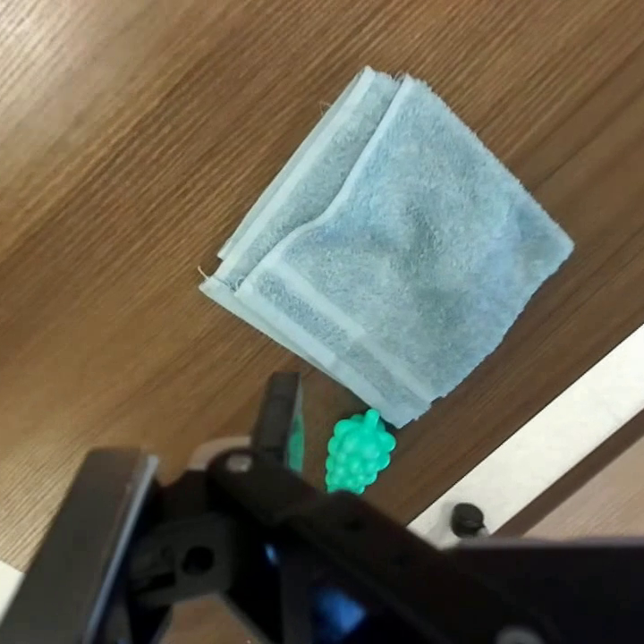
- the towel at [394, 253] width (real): 0.185m
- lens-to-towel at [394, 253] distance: 0.421m
